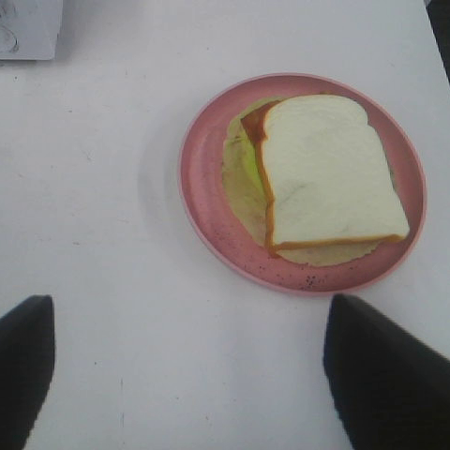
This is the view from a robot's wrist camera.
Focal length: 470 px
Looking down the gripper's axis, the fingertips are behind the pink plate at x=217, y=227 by 26.7 cm.
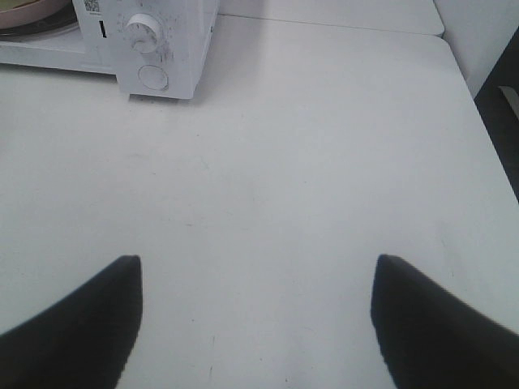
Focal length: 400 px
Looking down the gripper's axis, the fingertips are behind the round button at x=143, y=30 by 35.6 cm.
